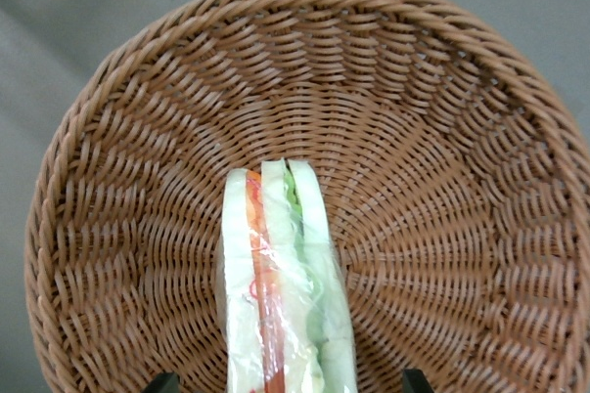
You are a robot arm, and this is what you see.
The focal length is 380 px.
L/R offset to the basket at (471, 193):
0.11 m to the right
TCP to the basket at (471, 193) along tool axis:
0.07 m
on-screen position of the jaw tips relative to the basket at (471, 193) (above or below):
Below
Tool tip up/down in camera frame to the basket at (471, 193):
Up
